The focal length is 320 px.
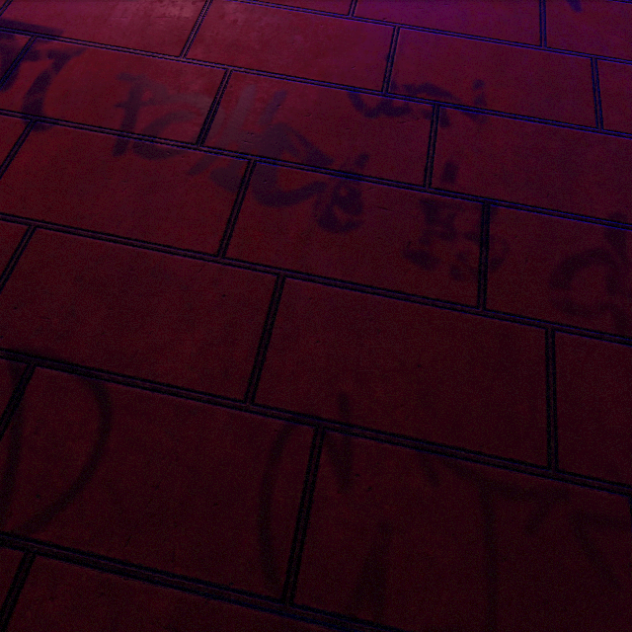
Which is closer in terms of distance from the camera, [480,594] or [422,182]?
[480,594]

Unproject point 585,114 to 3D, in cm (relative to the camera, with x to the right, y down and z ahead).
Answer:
(126, -94, 148)

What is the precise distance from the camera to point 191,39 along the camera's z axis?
158 centimetres

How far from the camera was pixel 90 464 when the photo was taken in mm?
984

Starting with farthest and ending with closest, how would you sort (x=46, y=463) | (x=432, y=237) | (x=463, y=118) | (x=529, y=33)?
(x=529, y=33)
(x=463, y=118)
(x=432, y=237)
(x=46, y=463)

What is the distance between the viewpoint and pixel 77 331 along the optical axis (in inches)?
43.8

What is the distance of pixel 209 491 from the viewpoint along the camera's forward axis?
968mm

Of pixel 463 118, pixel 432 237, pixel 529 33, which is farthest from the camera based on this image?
pixel 529 33

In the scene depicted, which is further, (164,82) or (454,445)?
(164,82)

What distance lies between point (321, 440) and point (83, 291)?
1.01 m

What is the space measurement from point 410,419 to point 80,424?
1.07m

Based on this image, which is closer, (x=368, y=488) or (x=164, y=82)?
(x=368, y=488)

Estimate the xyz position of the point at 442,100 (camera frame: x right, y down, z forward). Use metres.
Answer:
(0.60, -1.02, 1.49)

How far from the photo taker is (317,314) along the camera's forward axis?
1.15m

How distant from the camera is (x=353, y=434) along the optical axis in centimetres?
103

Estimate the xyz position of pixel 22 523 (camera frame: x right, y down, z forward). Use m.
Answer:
(-0.87, 0.61, 0.93)

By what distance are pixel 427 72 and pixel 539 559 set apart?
2.00 m

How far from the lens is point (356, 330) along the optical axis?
3.72ft

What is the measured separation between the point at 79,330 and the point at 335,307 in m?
0.91

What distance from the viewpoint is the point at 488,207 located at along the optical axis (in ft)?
4.29

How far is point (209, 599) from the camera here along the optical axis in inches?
34.9

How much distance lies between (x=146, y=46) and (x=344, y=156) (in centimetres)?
116

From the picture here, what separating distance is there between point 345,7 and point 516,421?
215 centimetres
